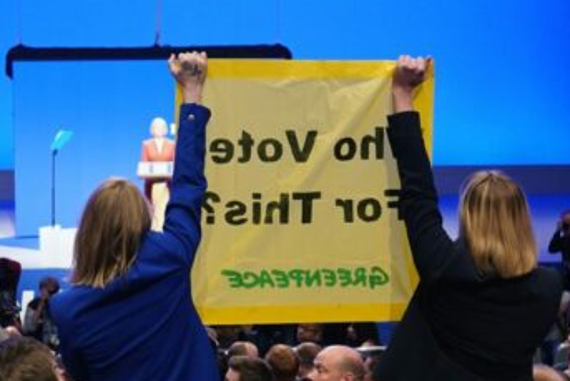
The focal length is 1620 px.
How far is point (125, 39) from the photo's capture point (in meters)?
18.6

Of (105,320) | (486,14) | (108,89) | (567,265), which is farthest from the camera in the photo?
(486,14)

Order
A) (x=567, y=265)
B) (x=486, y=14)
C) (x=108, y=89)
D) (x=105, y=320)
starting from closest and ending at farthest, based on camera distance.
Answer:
(x=105, y=320), (x=567, y=265), (x=108, y=89), (x=486, y=14)

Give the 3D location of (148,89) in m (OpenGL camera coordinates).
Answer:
(-1.27, 0.95, -15.12)

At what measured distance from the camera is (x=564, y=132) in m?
19.6

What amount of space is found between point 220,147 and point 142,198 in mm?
488

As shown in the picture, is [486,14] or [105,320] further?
[486,14]

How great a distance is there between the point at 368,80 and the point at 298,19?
15.0m

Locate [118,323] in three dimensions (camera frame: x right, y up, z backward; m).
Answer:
(-0.35, -0.28, -3.46)

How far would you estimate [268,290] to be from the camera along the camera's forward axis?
3.93 meters

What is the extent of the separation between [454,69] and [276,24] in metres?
2.19

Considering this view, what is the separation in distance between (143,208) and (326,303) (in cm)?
66

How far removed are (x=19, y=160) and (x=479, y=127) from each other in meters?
6.64

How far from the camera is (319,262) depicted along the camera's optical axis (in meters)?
3.93

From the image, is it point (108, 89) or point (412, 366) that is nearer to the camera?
point (412, 366)

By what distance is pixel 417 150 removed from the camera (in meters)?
3.70

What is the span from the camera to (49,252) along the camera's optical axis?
13.6 metres

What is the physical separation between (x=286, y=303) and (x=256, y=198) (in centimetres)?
26

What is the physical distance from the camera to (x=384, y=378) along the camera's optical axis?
3.48 m

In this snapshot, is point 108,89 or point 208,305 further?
point 108,89

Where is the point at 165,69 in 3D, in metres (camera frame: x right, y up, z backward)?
(-1.10, 1.12, -14.93)

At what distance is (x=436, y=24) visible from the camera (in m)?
19.1

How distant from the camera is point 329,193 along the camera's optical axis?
3935 millimetres
